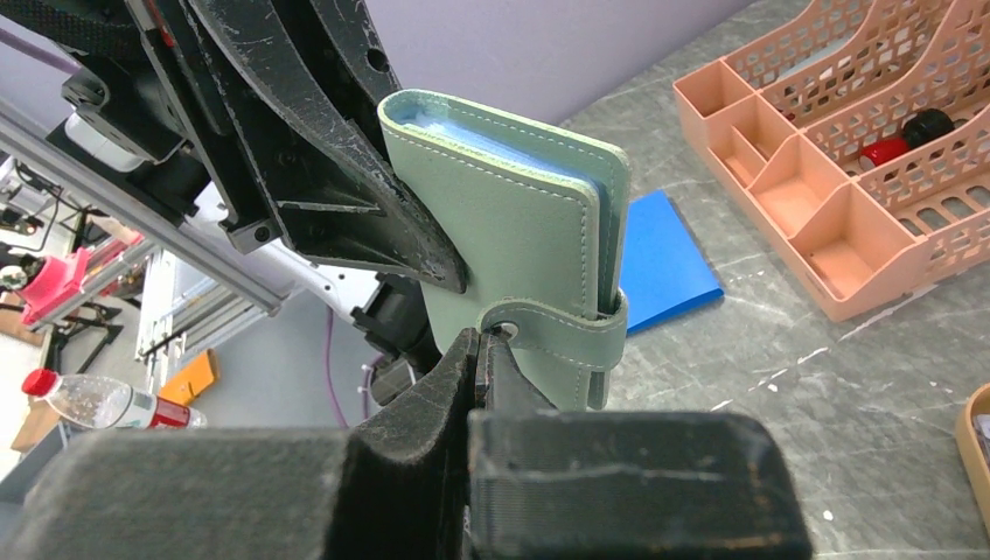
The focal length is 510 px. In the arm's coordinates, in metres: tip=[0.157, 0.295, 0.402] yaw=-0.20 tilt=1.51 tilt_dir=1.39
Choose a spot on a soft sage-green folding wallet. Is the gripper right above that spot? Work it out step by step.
Soft sage-green folding wallet: at (530, 221)
Going straight down, the gripper lands at: (674, 545)
Gap right in the image ≈ 0.026 m (as if seen from straight overhead; perspective puts the point's pixel left of the landing spot)
Gap up in the image ≈ 0.013 m
Image right, in the arm's axes = (cos(yaw), sin(yaw)) = (cos(-0.20), sin(-0.20)) = (0.980, -0.199)
Image up, in the arm's axes = (-sin(yaw), cos(yaw)) = (0.199, 0.980)
Move = gap right · image right + gap up · image up = 0.026 · (0.980, -0.199) + 0.013 · (0.199, 0.980) = (0.028, 0.008) m
New position = tip + move = (0.157, 0.295) + (0.028, 0.008) = (0.185, 0.303) m
Distance to move = √(0.028² + 0.008²) = 0.029 m
Lined up (within 0.02 m)? 0.029 ≥ 0.02, so no
